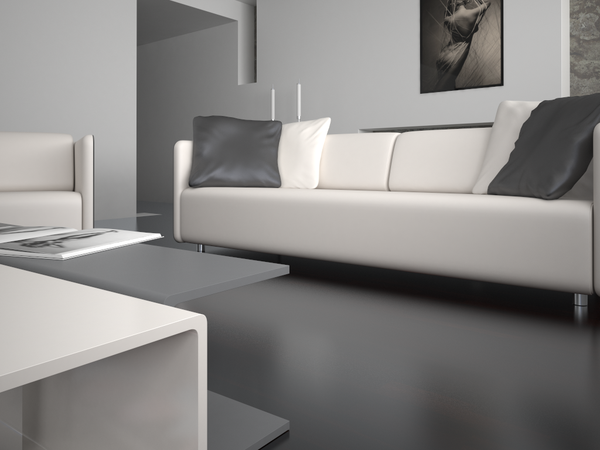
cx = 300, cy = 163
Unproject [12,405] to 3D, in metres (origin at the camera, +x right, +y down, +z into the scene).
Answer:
(-0.47, 0.39, 0.84)

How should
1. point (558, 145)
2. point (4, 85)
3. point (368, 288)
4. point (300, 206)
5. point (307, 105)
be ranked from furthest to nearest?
point (307, 105) → point (4, 85) → point (300, 206) → point (368, 288) → point (558, 145)

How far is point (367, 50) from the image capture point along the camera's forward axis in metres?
5.10

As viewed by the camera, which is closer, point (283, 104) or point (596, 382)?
point (596, 382)

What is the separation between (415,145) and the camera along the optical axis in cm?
281

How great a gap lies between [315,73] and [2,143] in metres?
3.31

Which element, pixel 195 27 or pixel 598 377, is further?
pixel 195 27

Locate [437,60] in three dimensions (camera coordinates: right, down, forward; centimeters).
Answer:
(123, -92, 463)

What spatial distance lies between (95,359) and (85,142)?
211cm

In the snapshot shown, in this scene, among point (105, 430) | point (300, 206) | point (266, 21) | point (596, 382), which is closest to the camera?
point (105, 430)

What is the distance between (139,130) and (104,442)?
23.3 ft

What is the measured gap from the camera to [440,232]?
2.07m

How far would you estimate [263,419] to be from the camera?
100cm

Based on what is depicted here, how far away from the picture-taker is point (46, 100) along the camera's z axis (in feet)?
14.6

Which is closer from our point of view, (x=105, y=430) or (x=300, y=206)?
(x=105, y=430)

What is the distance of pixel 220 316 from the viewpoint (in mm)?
1740

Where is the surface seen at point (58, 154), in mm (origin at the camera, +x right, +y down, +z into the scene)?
(-1385, -50, 2957)

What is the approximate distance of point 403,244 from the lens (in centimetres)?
217

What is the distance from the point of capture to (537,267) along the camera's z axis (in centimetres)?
186

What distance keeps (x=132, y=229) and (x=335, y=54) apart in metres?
2.67

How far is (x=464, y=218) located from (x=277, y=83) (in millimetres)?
4084

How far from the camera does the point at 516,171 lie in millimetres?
2170

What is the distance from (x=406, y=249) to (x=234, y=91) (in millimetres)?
4476
